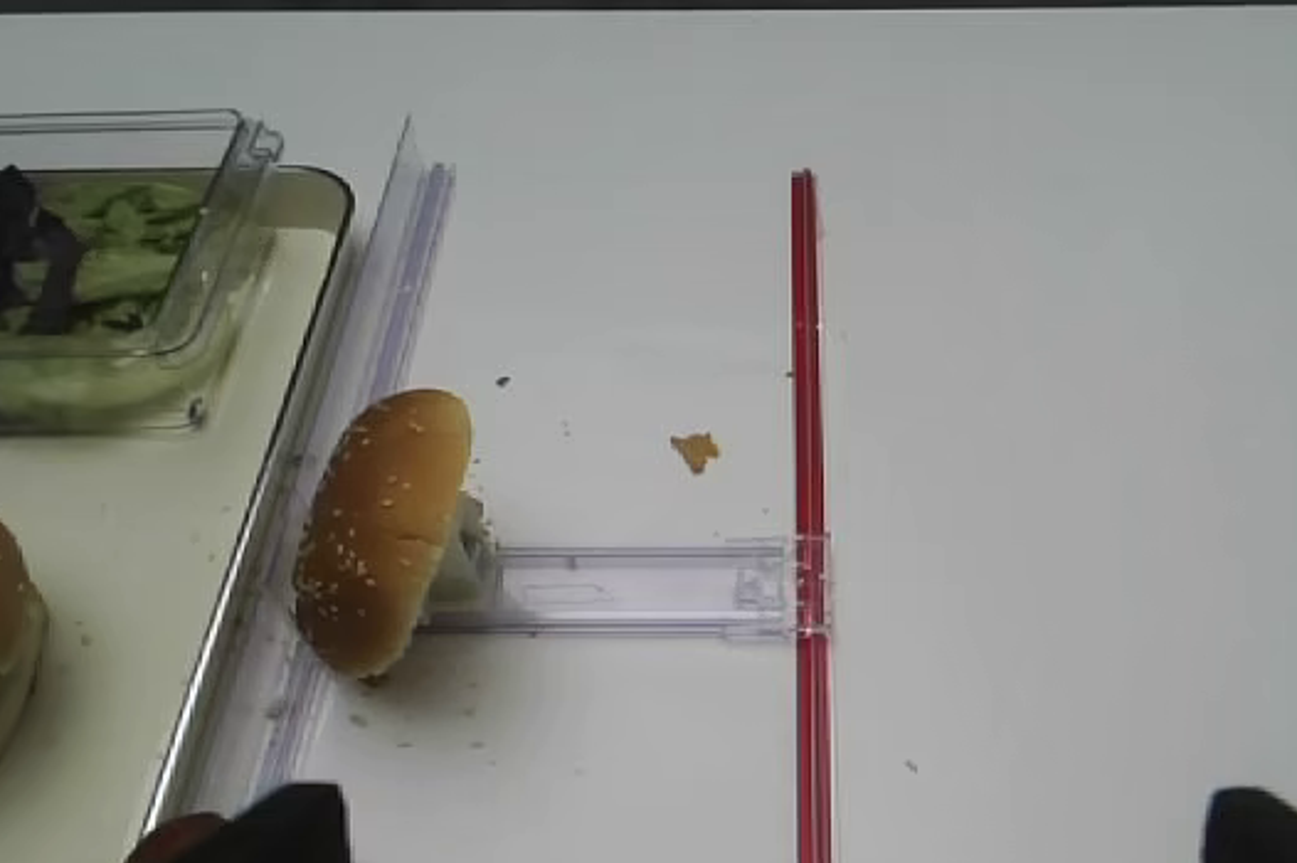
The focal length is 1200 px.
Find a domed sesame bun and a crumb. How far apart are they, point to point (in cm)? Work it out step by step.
Domed sesame bun: pixel (380, 526), depth ≈ 32.4 cm
Crumb: pixel (699, 447), depth ≈ 44.5 cm
Gap across the image ≈ 8.3 cm
Depth gap = 44.5 − 32.4 = 12.1 cm
Distance = √(gap across the image² + depth gap²) = √(8.3² + 12.1²) = 14.7 cm
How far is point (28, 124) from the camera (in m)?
0.512
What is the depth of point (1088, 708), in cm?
37.9
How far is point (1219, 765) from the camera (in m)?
0.367
